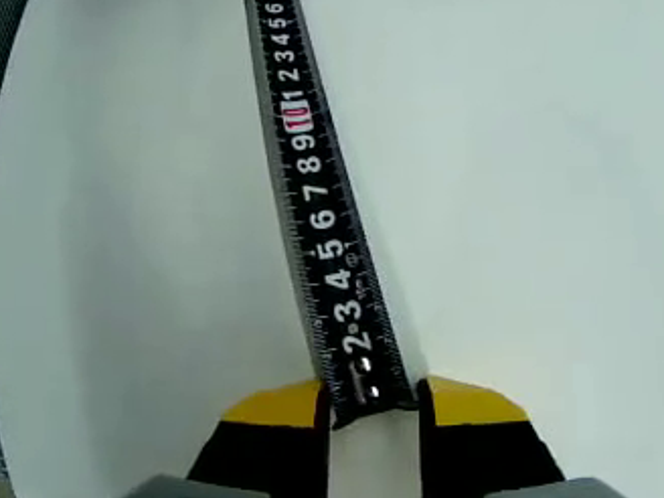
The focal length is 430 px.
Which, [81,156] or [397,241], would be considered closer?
[397,241]

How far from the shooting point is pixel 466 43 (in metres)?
0.159

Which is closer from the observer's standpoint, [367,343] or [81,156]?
[367,343]

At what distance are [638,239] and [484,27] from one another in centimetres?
11.2

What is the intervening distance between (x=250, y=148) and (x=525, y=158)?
10.5 centimetres

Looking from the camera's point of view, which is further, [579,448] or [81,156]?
[81,156]

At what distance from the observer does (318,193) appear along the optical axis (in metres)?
0.140

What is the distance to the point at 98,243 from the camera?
0.521 ft

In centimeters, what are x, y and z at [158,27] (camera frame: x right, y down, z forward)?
(-9.1, -10.7, 18.2)

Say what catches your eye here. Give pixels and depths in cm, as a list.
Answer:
- blade [300,114]: 14.9 cm

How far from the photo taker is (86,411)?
144mm

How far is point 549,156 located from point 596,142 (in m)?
0.023

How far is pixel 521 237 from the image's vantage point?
0.140 meters

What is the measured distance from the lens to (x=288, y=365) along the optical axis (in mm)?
140

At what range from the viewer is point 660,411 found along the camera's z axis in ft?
0.387

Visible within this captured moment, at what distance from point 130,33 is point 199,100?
0.070 metres

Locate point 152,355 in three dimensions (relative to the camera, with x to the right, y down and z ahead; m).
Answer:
(-0.066, 0.041, 0.146)

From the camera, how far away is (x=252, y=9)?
0.168 meters
